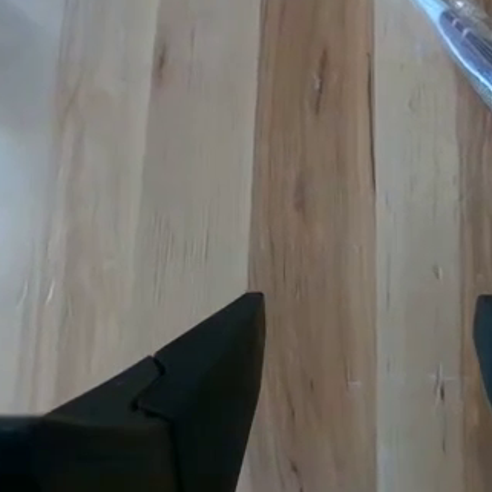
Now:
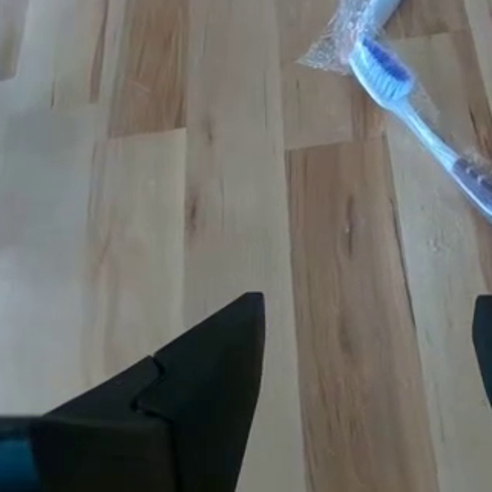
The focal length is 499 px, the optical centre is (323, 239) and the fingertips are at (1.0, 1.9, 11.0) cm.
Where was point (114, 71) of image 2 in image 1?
out of view
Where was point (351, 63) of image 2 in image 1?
out of view
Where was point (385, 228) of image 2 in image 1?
[358, 85]
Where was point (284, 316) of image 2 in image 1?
[242, 169]
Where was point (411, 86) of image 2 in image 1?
out of view
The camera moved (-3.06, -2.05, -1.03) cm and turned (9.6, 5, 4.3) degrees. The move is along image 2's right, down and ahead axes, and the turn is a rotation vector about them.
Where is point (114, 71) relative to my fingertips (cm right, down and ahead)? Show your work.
In image 1: out of view, so can't triangulate
Depth ≈ 24.0 cm
Right of the camera ≈ -10.2 cm
Down from the camera ≈ -8.2 cm
Offset = (right, down, depth) - fingertips = (-10.2, -8.2, 24.0) - (1.0, 1.9, 11.0) = (-11.2, -10.1, 13.0) cm
If I closed now, would that point be between the fingertips? no
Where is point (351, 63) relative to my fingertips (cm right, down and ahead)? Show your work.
In image 1: out of view, so can't triangulate
Depth ≈ 20.8 cm
Right of the camera = (x - centre x) · depth / focal length = (351 - 323) · 20.8 / 499 = 1.2 cm
Down from the camera = (y - centre y) · depth / focal length = (63 - 239) · 20.8 / 499 = -7.3 cm
Offset = (right, down, depth) - fingertips = (1.2, -7.3, 20.8) - (1.0, 1.9, 11.0) = (0.2, -9.2, 9.8) cm
If I closed now, would that point be between the fingertips? no
